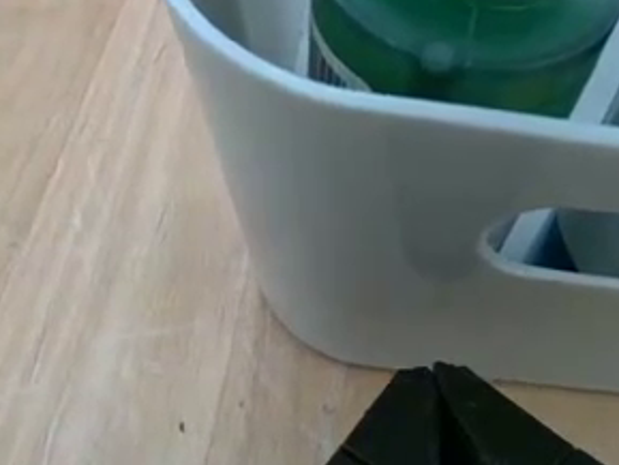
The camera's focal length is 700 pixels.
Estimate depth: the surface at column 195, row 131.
approx. 17.0 cm
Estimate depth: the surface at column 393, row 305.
approx. 10.4 cm
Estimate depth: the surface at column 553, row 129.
approx. 6.5 cm
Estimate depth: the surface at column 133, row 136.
approx. 16.8 cm
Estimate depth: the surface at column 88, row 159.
approx. 16.4 cm
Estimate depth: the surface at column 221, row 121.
approx. 8.1 cm
